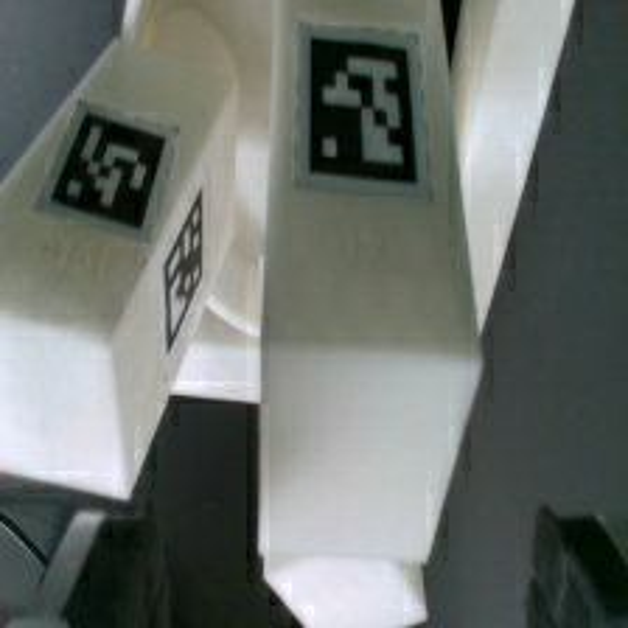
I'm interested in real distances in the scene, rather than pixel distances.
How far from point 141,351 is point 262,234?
7.7 centimetres

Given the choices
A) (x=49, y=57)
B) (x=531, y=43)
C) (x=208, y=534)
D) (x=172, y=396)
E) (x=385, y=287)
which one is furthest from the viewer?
(x=208, y=534)

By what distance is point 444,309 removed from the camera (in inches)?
2.69

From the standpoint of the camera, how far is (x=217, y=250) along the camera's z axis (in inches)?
5.39

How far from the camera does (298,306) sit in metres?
0.066

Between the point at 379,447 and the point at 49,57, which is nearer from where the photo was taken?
the point at 379,447

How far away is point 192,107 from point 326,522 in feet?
0.232

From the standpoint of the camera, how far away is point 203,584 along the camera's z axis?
0.324 meters

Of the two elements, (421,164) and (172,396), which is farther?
(172,396)

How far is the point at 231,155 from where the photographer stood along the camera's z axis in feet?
0.434

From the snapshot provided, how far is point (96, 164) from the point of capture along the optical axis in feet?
0.331

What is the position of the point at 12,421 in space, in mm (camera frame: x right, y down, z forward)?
(-65, 14, 95)

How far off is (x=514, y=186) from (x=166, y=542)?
254 mm

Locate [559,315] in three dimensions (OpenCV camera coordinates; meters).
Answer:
(0.113, 0.002, 0.209)

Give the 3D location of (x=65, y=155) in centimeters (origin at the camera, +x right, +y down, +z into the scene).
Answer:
(-5.7, -1.9, 10.0)

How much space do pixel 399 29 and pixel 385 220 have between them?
2.8 cm

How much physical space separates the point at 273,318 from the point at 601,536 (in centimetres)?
5.8

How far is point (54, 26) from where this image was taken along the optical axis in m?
0.156

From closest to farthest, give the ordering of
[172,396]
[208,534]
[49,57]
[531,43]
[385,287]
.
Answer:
[385,287], [531,43], [49,57], [172,396], [208,534]

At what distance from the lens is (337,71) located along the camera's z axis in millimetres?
83

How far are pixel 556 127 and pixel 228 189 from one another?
123 mm

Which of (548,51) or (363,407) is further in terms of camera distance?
(548,51)

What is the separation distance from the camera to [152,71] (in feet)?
0.387
